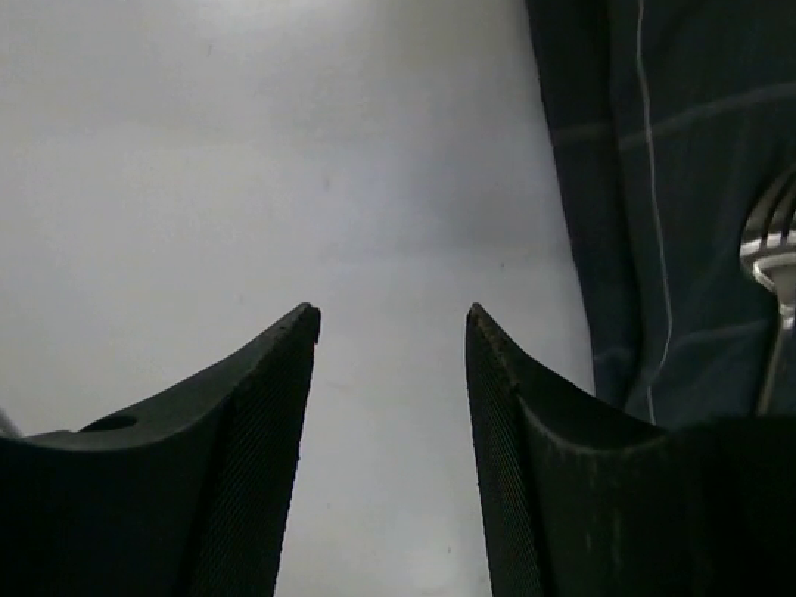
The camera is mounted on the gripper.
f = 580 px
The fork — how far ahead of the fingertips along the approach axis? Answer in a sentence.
It's 37 millimetres.
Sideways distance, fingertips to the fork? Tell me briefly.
From here, 126 millimetres to the right.
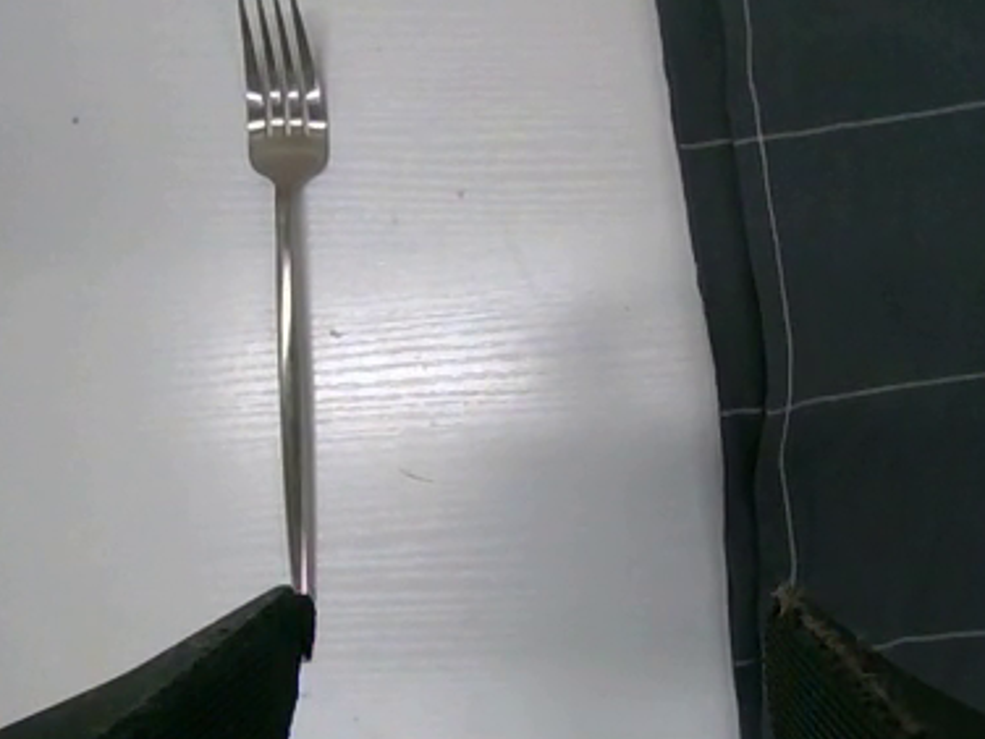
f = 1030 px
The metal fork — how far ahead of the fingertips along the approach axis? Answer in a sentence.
It's 241 millimetres.
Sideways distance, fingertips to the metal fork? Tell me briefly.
From here, 92 millimetres to the left.
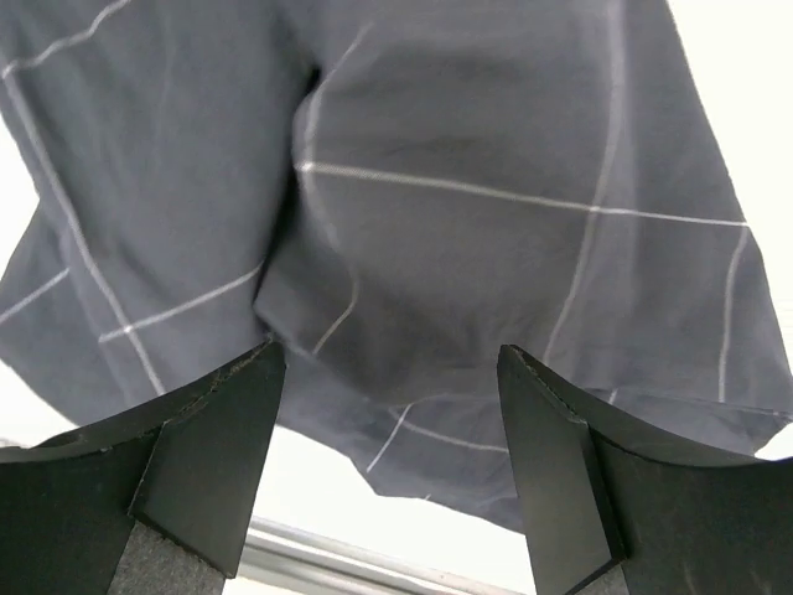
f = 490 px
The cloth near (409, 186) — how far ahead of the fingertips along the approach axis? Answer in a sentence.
It's 45 millimetres.
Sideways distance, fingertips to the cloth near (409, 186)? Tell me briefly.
From here, 6 millimetres to the right.
